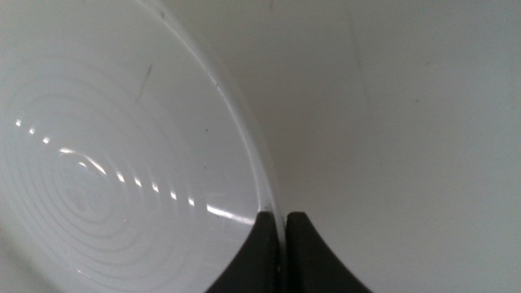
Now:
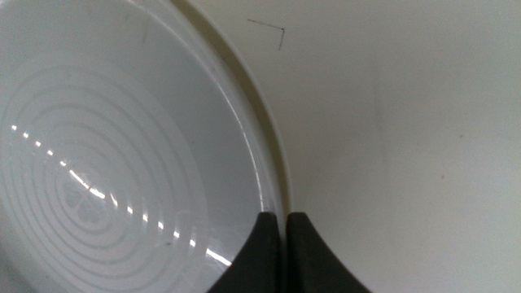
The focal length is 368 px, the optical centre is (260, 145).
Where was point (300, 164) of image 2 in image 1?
[291, 107]
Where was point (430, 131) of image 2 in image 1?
[398, 61]
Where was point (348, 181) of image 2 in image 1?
[333, 116]
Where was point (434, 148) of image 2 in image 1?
[403, 76]
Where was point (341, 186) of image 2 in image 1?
[328, 122]
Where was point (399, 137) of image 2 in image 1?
[372, 70]
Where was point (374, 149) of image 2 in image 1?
[352, 84]
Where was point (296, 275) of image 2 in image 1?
on the gripper
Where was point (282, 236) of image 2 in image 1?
on the gripper
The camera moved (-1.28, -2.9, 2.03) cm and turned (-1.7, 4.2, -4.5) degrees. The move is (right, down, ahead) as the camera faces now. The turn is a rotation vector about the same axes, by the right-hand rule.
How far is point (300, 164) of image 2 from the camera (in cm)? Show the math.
Same point in image 1: (291, 107)
Lens distortion: small
Without the rotation = (291, 107) rotated by (1.7, -4.2, 4.5) degrees = (267, 98)
Shift in y = 98 - 164 = -66 px
Pixels from centre = 98 - 145 = -47 px
Depth = (focal length * move down - pixels from centre * move ahead) / shift = (368 * (-2.9) - (-47) * 2.03) / (-66) = (-1067.2 - (-95.41)) / (-66) = -971.79 / (-66) = 14.7 cm
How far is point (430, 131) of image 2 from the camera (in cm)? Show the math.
Same point in image 1: (398, 61)
Lens distortion: small
Without the rotation = (398, 61) rotated by (1.7, -4.2, 4.5) degrees = (375, 62)
Shift in y = 62 - 131 = -69 px
Pixels from centre = 62 - 145 = -83 px
Depth = (focal length * move down - pixels from centre * move ahead) / shift = (368 * (-2.9) - (-83) * 2.03) / (-69) = (-1067.2 - (-168.49)) / (-69) = -898.71 / (-69) = 13.0 cm
